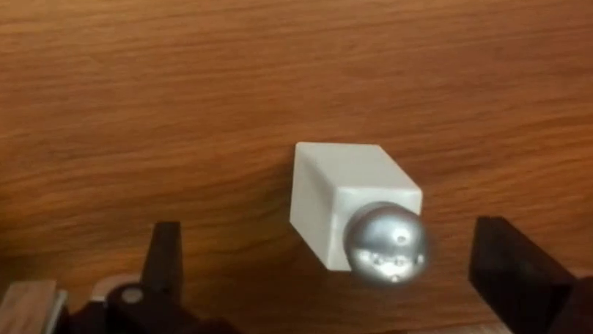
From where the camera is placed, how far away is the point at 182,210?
0.736ft

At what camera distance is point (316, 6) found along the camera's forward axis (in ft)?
0.698

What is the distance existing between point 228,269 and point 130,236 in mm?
45

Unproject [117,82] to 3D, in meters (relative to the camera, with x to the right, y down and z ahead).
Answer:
(-0.071, -0.034, 0.208)

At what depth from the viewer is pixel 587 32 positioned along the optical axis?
23.0 cm

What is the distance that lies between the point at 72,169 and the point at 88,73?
0.040m

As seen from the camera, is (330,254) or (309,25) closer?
(330,254)

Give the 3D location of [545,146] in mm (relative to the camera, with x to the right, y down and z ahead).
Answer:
(103, -8, 240)

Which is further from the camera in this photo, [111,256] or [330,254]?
[111,256]

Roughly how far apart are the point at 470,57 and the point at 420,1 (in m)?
0.031

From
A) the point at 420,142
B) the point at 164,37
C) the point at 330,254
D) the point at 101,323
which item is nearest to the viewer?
the point at 101,323

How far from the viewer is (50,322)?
3.86 inches

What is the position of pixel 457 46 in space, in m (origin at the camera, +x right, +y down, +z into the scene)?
(0.063, -0.048, 0.224)

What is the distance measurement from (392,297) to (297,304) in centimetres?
4.3

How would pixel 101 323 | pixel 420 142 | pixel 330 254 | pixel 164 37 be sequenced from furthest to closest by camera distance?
1. pixel 420 142
2. pixel 164 37
3. pixel 330 254
4. pixel 101 323

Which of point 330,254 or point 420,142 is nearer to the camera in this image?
point 330,254

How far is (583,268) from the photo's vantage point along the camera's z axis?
256 mm

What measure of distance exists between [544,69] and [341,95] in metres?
0.083

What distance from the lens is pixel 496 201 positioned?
0.796ft

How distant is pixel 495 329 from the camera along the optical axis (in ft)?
0.828

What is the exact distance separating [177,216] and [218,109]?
0.161 ft

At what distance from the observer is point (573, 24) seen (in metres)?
0.229

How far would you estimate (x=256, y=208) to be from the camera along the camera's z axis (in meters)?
0.228
